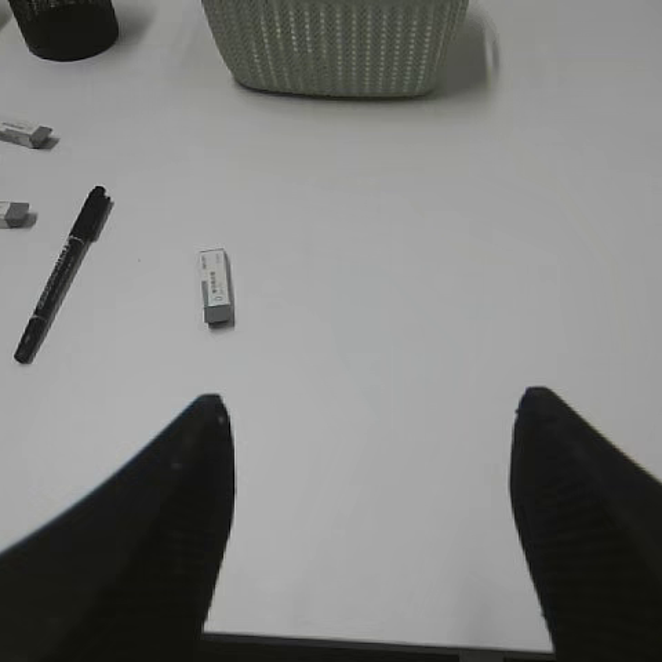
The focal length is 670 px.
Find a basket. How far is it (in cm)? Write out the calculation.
Pixel: (341, 42)
Edge pixels: (218, 50), (446, 50)
Apparent size = 446 − 218 = 228 px
Real size ≈ 17.1 cm
Distance from the camera = focal length × real size / apparent size = 670 × 17.1 / 228 = 50.3 cm
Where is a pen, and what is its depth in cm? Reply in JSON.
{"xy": [61, 275], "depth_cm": 41.7}
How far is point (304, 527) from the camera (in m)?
0.334
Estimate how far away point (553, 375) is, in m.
0.391
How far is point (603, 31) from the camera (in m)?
0.609
